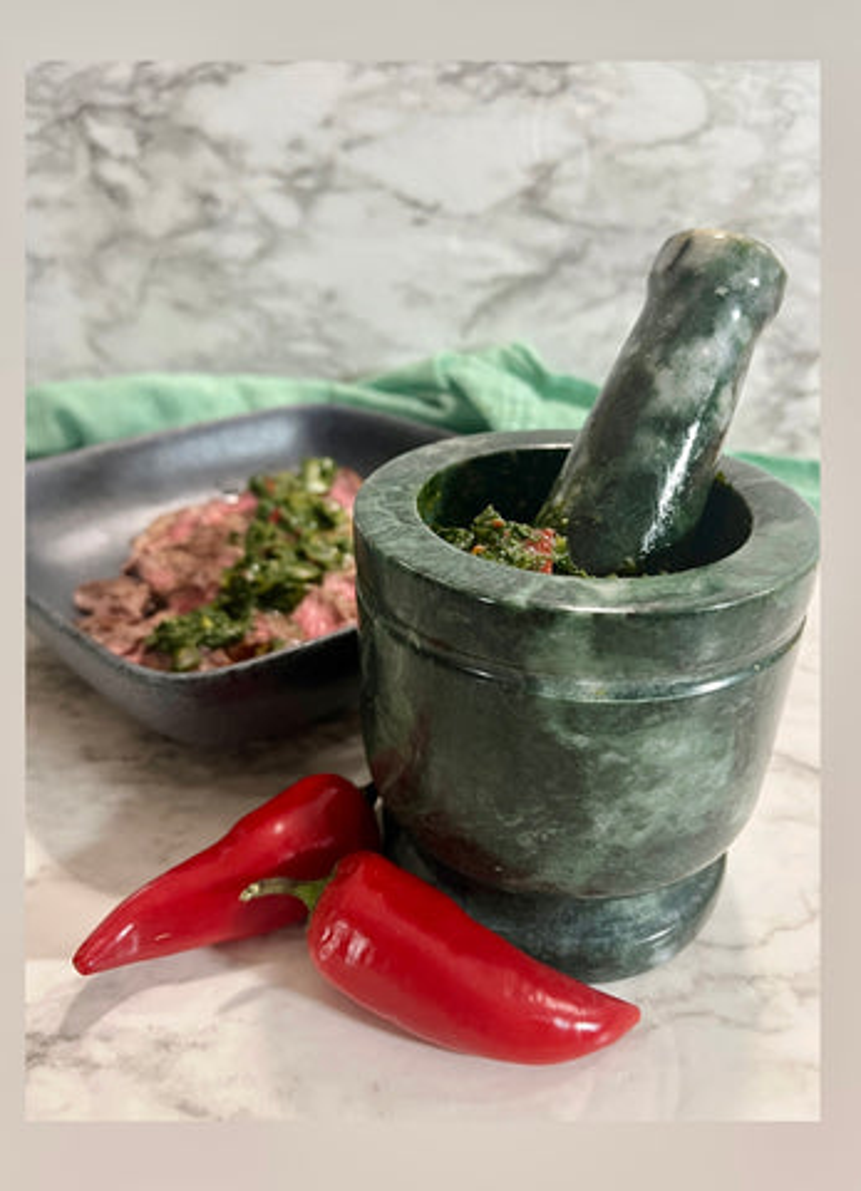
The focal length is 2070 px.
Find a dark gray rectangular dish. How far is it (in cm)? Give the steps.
Location: (157, 485)
Endpoints: (122, 708), (271, 410)
Apparent span = √((271 - 122)² + (708 - 410)²) = 333 px
Real span ≈ 12.1 cm
Depth = focal length × real span / apparent span = 2070 × 12.1 / 333 = 75.2 cm
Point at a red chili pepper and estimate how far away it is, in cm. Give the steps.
Location: (447, 968)
Endpoints: (254, 884), (606, 1043)
Apparent span = √((606 - 254)² + (1043 - 884)²) = 386 px
Real span ≈ 10.1 cm
Depth = focal length × real span / apparent span = 2070 × 10.1 / 386 = 54.2 cm
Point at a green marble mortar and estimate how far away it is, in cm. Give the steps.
Location: (574, 700)
Endpoints: (509, 437), (633, 968)
Apparent span = √((633 - 509)² + (968 - 437)²) = 545 px
Real span ≈ 13.9 cm
Depth = focal length × real span / apparent span = 2070 × 13.9 / 545 = 52.8 cm
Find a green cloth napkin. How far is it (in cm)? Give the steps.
Location: (408, 395)
Endpoints: (28, 395), (817, 462)
Apparent span = √((817 - 28)² + (462 - 395)²) = 792 px
Real span ≈ 32.0 cm
Depth = focal length × real span / apparent span = 2070 × 32.0 / 792 = 83.6 cm
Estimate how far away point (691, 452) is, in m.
0.56
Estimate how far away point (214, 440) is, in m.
0.80
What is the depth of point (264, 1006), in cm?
55.5
